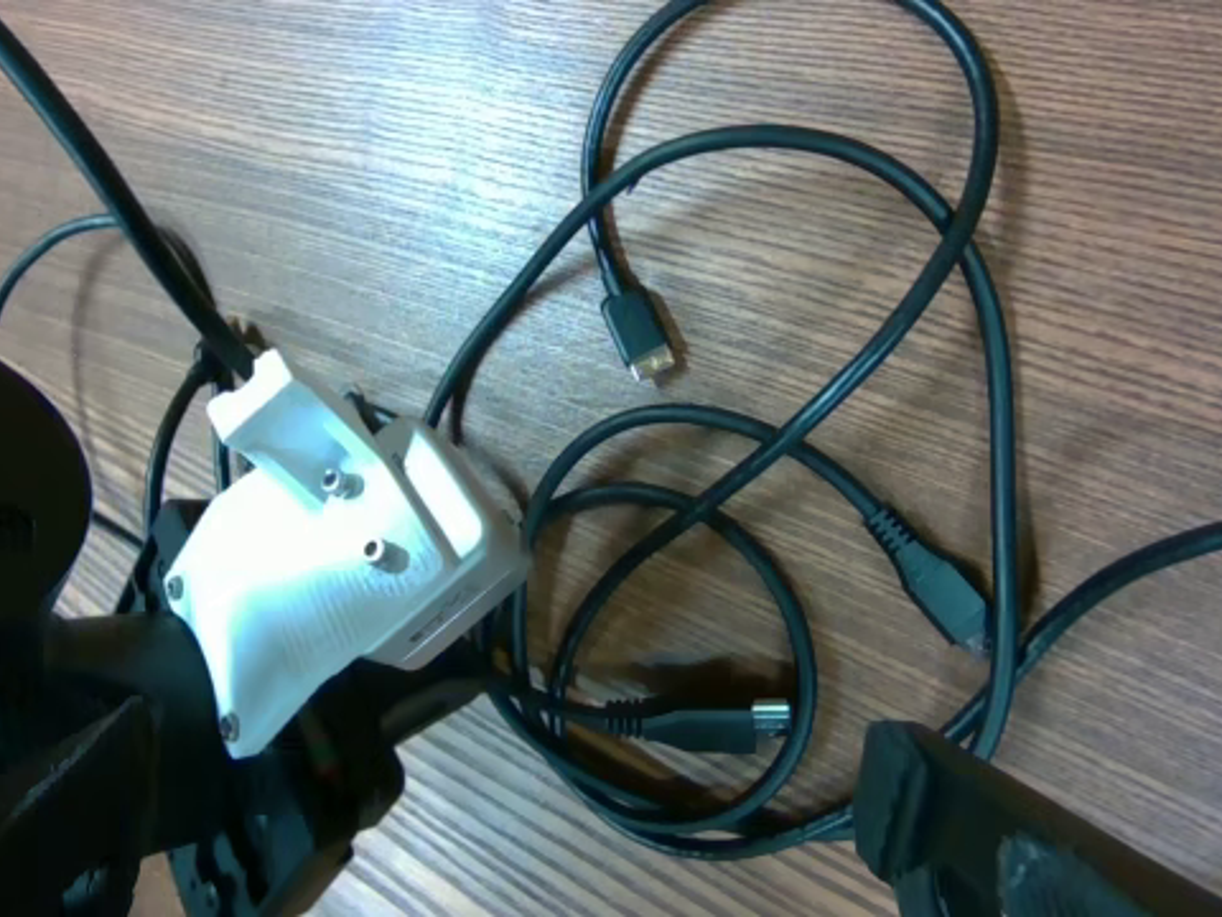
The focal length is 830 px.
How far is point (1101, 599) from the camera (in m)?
0.195
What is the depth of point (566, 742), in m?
0.265
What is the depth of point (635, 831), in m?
0.250
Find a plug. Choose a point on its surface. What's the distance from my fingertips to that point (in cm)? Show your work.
Where the fingertips would meet: pixel (517, 760), depth ≈ 9.5 cm
Plug: pixel (938, 584), depth ≈ 21.0 cm
Forward = object depth − fingertip depth = 21.0 − 9.5 = 11.5 cm
Right of the fingertips ≈ 10.7 cm
Down from the fingertips ≈ -0.2 cm
Straight-line distance = √(forward² + right² + down²) = √(11.5² + 10.7² + (-0.2)²) = 15.7 cm
